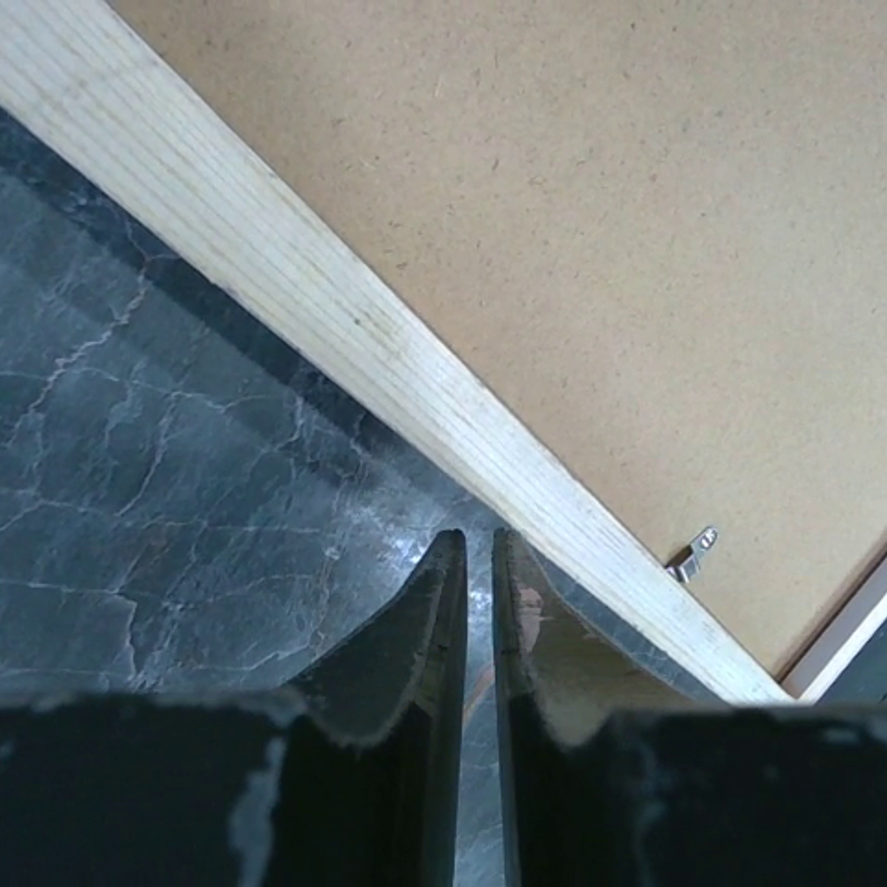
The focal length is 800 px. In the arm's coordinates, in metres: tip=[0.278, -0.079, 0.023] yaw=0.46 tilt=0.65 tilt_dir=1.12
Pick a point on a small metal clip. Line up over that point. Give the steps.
Small metal clip: pixel (684, 564)
Where the gripper would land: (431, 500)
Gap right in the image ≈ 0.068 m
Gap up in the image ≈ -0.038 m
Image right, in the arm's axes = (cos(yaw), sin(yaw)) = (cos(0.46), sin(0.46)) = (0.896, 0.444)
Image up, in the arm's axes = (-sin(yaw), cos(yaw)) = (-0.444, 0.896)
Move = gap right · image right + gap up · image up = 0.068 · (0.896, 0.444) + (-0.038) · (-0.444, 0.896) = (0.078, -0.004) m
Target = tip + move = (0.278, -0.079) + (0.078, -0.004) = (0.356, -0.083) m
Distance to move = √(0.078² + (-0.004)²) = 0.078 m
Lined up to begin with (within 0.02 m)? 0.078 ≥ 0.02, so no
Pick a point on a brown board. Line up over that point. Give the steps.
Brown board: pixel (749, 222)
Where the gripper would land: (431, 500)
Gap right in the image ≈ 0.069 m
Gap up in the image ≈ 0.049 m
Image right, in the arm's axes = (cos(yaw), sin(yaw)) = (cos(0.46), sin(0.46)) = (0.896, 0.444)
Image up, in the arm's axes = (-sin(yaw), cos(yaw)) = (-0.444, 0.896)
Move = gap right · image right + gap up · image up = 0.069 · (0.896, 0.444) + 0.049 · (-0.444, 0.896) = (0.040, 0.075) m
Target = tip + move = (0.278, -0.079) + (0.040, 0.075) = (0.318, -0.004) m
Distance to move = √(0.040² + 0.075²) = 0.085 m
Lined up to begin with (within 0.02 m)? 0.085 ≥ 0.02, so no
